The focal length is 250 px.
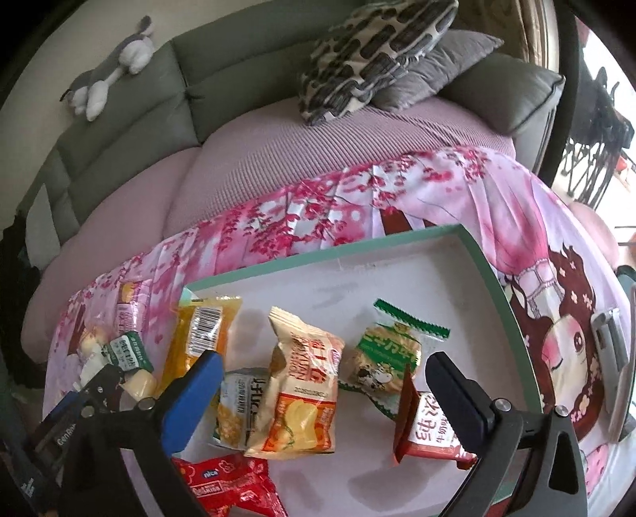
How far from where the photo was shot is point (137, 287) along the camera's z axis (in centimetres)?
25.8

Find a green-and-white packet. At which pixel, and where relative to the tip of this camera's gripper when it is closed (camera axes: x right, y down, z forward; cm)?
(392, 350), offset (4.8, 1.3, 3.3)

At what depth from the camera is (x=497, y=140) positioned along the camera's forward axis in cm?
35.6

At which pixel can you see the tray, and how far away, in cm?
(327, 254), 22.7 cm

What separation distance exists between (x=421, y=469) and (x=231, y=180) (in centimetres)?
47.4

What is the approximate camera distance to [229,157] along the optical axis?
1.463 ft

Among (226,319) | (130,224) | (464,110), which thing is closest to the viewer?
(226,319)

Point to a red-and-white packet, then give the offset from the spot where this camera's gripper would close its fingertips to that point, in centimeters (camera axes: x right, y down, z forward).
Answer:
[429,429], offset (5.9, 4.8, -1.9)

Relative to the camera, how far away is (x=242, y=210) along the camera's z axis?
12.97 inches

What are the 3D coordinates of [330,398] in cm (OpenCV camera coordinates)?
(0.5, 7.5, 14.4)

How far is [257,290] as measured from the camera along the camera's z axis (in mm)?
241

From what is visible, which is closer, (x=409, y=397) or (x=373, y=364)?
(x=409, y=397)

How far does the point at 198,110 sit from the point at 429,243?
0.906 metres

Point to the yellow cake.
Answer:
(202, 338)

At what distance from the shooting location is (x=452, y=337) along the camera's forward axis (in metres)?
0.176

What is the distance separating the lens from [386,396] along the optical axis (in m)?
0.152

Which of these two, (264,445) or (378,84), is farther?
(378,84)

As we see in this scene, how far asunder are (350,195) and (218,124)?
722 millimetres

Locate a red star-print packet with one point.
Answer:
(226, 485)

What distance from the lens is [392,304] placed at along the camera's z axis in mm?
206

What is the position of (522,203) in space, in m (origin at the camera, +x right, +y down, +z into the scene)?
(0.261, -0.101, 0.228)

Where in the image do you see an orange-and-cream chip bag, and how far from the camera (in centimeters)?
[301, 381], 14.4 centimeters

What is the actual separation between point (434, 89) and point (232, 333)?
1.965ft
